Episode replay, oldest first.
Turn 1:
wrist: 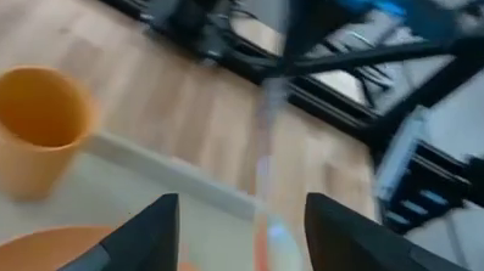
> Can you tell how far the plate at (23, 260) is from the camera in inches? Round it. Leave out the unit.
11
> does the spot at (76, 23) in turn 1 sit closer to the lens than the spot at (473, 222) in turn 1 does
Yes
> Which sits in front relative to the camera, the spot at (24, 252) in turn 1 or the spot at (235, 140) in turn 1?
spot at (24, 252) in turn 1
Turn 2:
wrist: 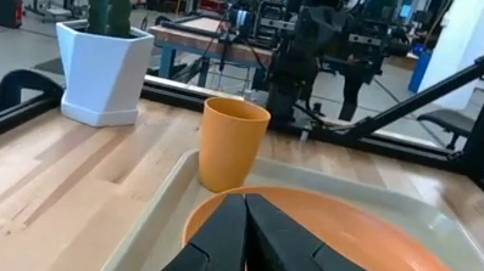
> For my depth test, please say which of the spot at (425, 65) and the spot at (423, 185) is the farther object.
spot at (425, 65)
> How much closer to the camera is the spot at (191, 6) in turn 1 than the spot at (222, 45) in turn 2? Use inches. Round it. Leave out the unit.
47
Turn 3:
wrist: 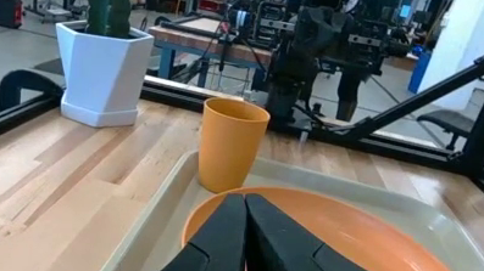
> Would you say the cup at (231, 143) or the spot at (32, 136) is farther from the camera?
spot at (32, 136)
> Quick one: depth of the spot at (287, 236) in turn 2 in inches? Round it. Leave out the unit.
3
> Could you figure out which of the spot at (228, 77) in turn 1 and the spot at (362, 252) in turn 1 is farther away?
spot at (228, 77) in turn 1
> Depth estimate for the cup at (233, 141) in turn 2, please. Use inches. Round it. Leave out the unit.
17
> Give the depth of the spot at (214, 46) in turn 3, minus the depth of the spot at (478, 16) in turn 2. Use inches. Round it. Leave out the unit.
-102
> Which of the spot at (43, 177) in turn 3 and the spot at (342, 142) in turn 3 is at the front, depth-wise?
spot at (43, 177) in turn 3
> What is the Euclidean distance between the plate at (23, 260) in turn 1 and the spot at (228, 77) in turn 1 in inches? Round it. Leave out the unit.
15
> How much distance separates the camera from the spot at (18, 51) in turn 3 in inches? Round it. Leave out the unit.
161
